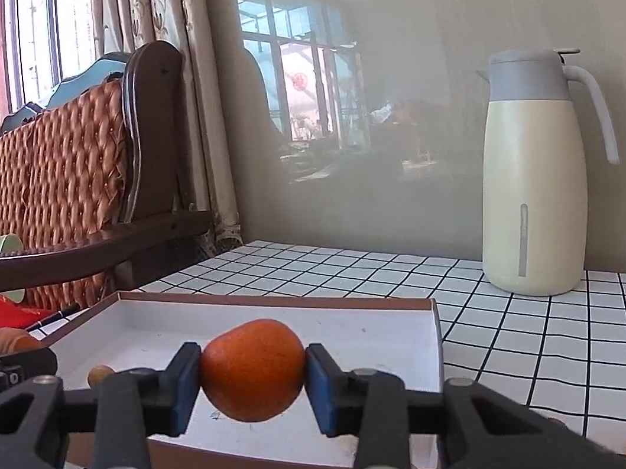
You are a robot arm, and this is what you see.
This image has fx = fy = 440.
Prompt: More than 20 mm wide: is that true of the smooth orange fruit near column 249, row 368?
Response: Yes.

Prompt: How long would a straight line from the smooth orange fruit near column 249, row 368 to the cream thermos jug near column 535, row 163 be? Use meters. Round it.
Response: Looks like 0.42 m.

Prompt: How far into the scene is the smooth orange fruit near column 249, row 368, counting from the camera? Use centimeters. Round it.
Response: That's 12 cm.

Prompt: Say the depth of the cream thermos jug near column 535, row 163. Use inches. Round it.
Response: That's 15 in.

